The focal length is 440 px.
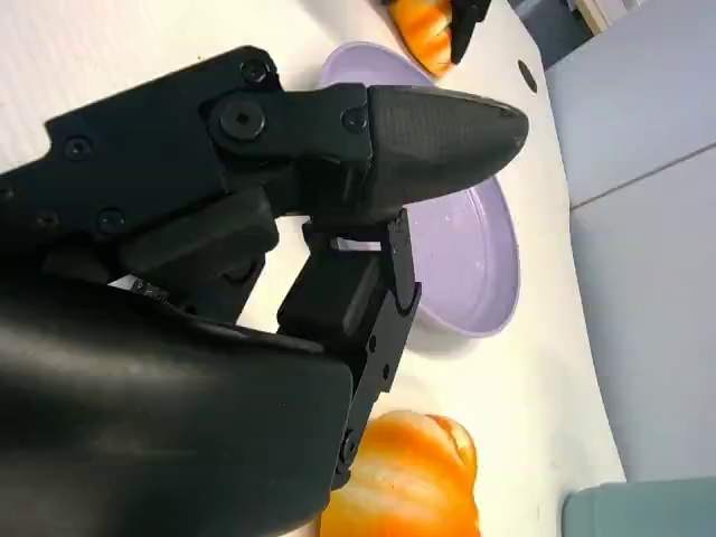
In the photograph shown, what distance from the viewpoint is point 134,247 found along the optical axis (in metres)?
0.068

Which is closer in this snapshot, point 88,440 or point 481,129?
point 88,440

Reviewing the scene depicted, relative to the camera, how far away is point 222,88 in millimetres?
73

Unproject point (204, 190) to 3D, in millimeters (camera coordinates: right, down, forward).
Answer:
(-24, -12, 68)

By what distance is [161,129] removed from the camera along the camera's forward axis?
0.068m

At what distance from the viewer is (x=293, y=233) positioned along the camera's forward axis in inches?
9.03

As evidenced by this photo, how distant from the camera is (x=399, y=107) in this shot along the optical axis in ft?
0.267

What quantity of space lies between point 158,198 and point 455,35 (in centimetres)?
40.5

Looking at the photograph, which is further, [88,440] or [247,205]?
[247,205]

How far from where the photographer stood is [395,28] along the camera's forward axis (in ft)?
1.314

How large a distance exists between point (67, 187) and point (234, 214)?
2.4 centimetres

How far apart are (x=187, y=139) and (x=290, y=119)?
17 mm

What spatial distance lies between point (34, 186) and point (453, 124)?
7.1 centimetres

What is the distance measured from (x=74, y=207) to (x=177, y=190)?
15mm

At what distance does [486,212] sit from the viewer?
37.0 centimetres

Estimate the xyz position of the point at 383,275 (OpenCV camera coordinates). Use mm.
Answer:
(6, 2, 112)

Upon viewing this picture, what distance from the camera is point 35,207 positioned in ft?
0.207

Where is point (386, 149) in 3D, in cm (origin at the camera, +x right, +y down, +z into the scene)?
(0.5, -2.1, 7.9)

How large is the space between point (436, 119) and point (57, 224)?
0.066 meters

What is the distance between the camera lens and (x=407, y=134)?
0.081 m
